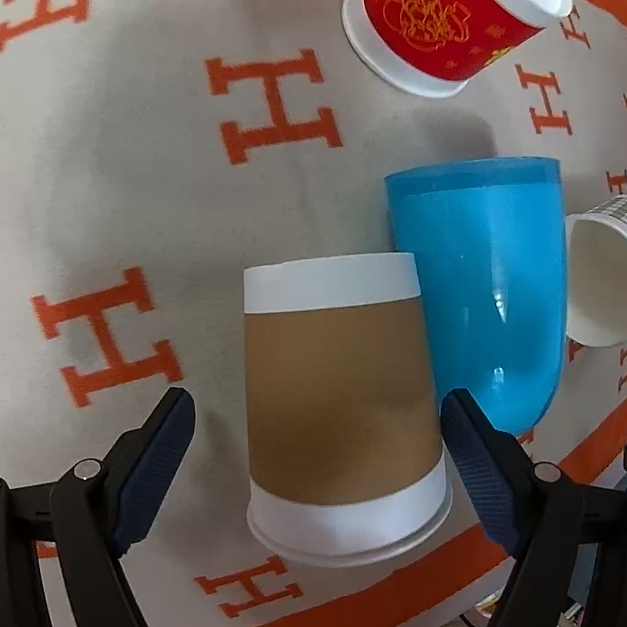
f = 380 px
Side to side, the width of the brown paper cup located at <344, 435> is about 5 cm.
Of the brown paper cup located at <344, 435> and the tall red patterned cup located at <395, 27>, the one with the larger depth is the tall red patterned cup.
